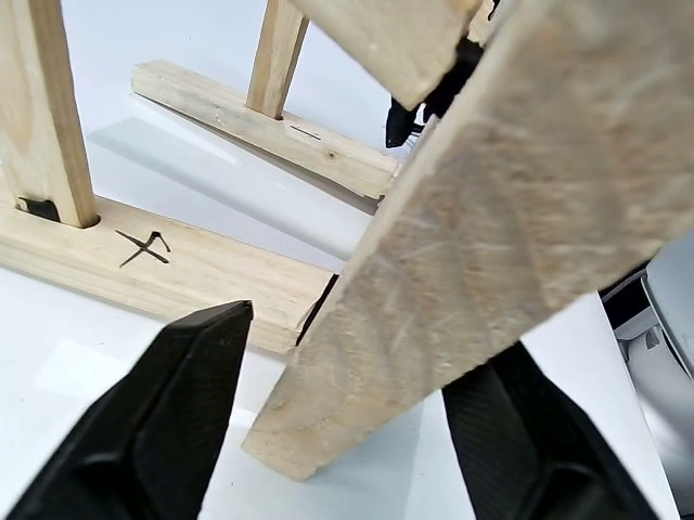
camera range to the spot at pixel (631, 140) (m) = 0.04
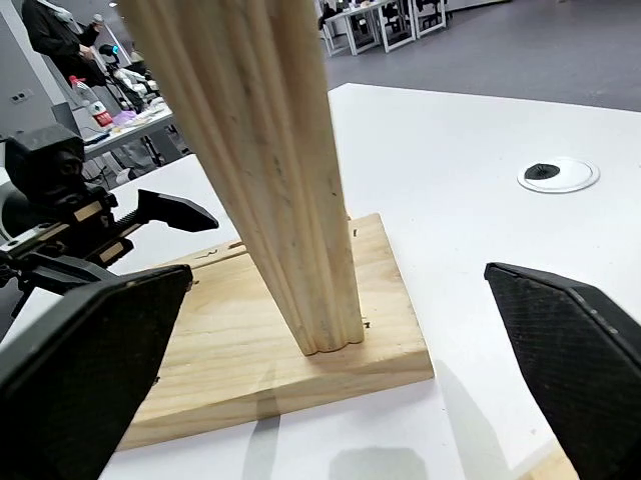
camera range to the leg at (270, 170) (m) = 0.09
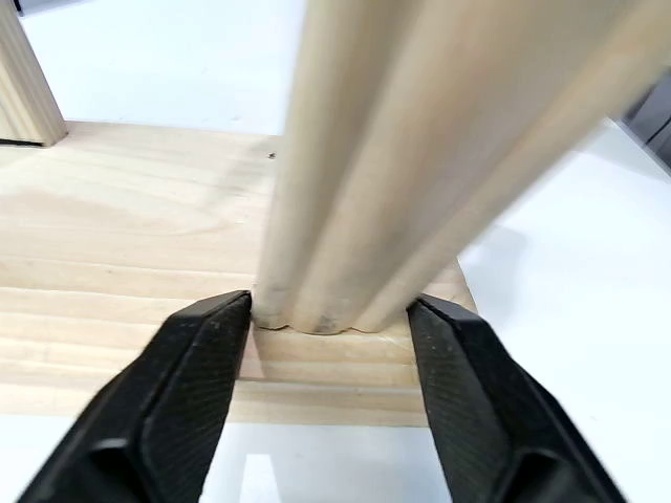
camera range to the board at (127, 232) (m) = 0.12
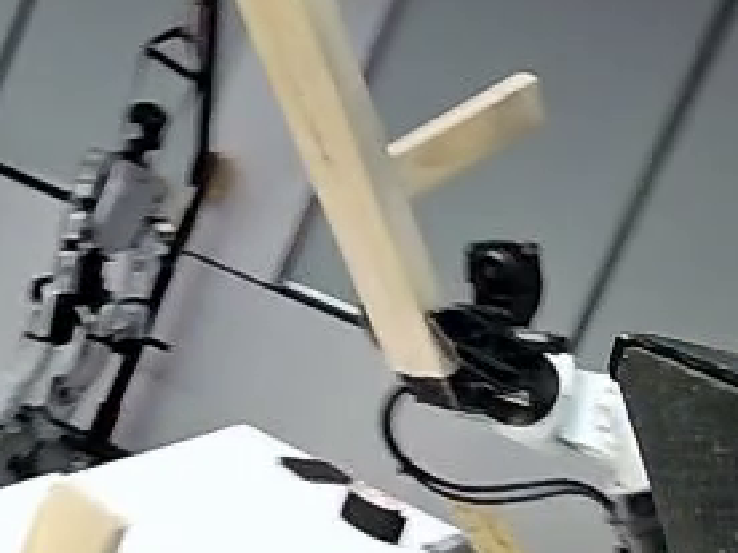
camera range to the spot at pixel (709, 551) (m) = 0.08
